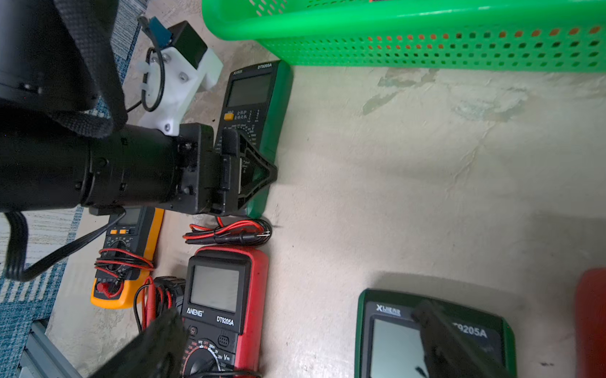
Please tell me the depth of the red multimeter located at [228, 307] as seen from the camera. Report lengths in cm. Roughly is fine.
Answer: 22 cm
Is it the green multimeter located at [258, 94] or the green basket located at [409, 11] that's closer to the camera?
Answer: the green basket
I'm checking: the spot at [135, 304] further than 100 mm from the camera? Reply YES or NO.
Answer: YES
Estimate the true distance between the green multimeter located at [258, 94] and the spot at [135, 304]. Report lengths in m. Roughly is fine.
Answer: 0.26 m
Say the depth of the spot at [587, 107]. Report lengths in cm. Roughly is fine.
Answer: 16 cm
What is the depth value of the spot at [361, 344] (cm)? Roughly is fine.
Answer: 17 cm
